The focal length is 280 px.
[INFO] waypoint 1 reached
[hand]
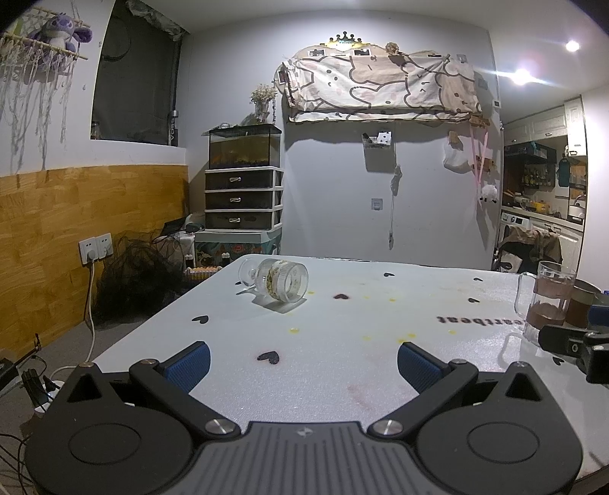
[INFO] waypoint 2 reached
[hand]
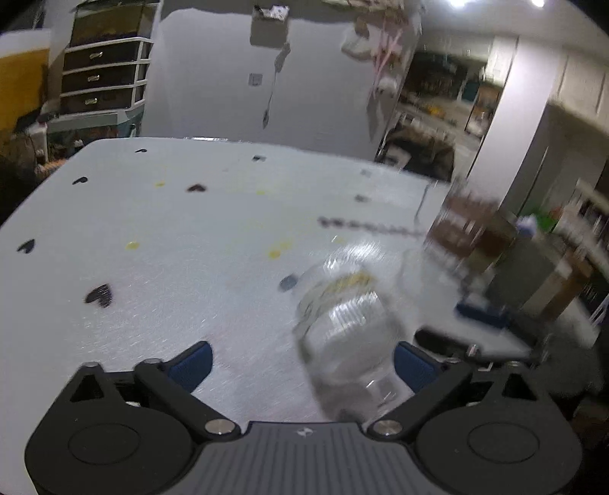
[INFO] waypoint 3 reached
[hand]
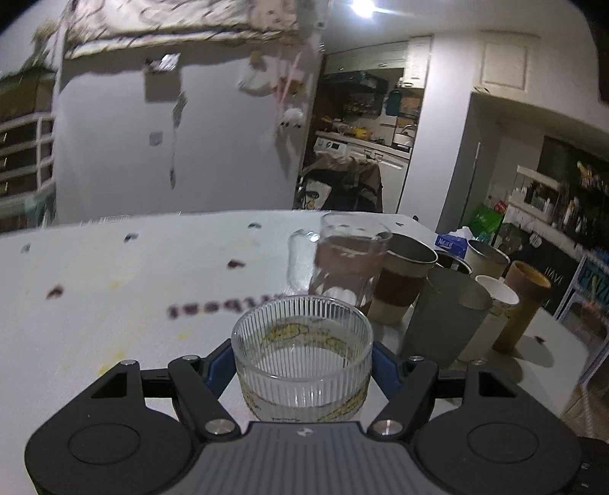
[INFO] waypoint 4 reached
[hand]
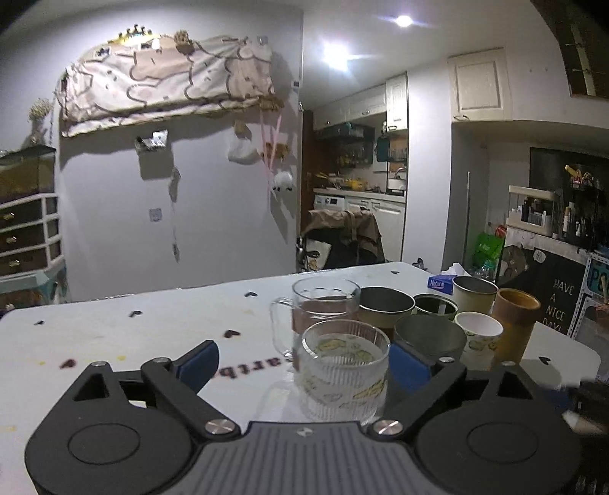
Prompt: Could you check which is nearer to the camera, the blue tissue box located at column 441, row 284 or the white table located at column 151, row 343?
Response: The nearer one is the white table.

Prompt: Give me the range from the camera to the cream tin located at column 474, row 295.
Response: The camera is 0.374 m from the cream tin located at column 474, row 295.

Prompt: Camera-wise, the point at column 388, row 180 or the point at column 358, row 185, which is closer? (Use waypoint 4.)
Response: That's the point at column 388, row 180.

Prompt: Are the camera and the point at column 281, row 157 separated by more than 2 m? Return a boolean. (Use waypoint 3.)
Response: False

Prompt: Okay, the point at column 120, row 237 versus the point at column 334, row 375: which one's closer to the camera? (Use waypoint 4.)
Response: The point at column 334, row 375 is closer.

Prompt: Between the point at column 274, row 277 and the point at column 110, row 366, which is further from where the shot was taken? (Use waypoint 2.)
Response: The point at column 274, row 277 is the more distant one.

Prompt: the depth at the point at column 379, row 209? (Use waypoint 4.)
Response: Roughly 2.353 m from the viewpoint.

